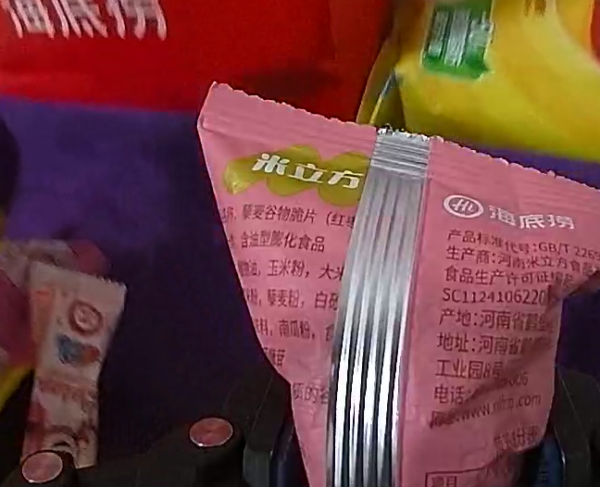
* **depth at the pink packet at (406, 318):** 7 centimetres
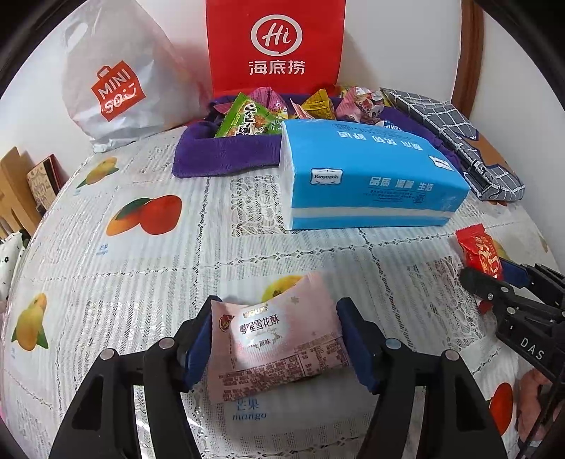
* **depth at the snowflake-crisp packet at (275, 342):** 9 centimetres
